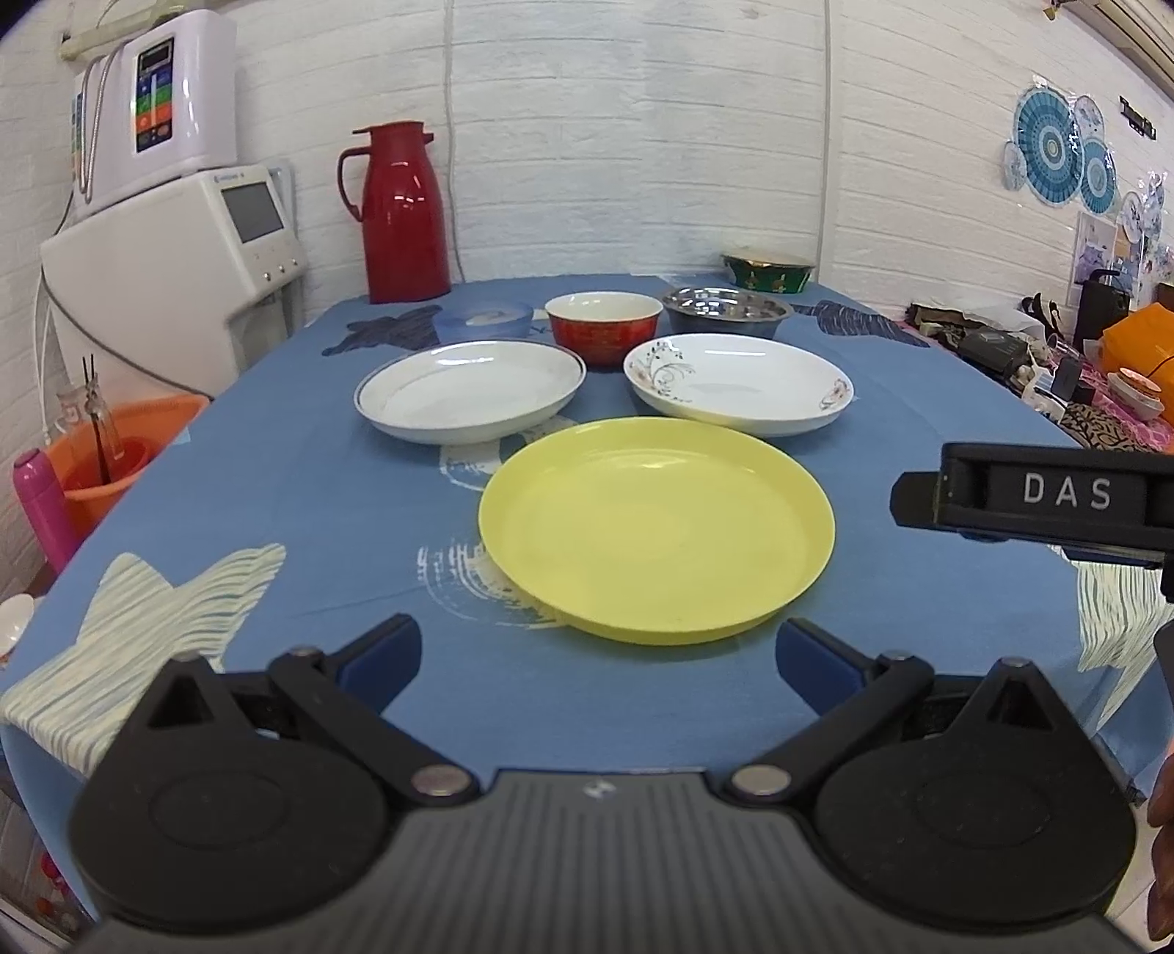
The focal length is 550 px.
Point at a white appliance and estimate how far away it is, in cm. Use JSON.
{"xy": [173, 276], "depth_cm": 55.8}
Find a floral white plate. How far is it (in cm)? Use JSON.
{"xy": [752, 385], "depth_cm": 44.8}
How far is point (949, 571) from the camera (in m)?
0.255
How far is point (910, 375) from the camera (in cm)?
50.7
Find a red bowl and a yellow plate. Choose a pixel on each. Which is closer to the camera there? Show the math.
Red bowl: at (601, 326), depth ≈ 43.8 cm
Yellow plate: at (654, 531), depth ≈ 28.6 cm
Compare the depths: 28.6 < 43.8
Answer: yellow plate
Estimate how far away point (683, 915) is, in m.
0.039
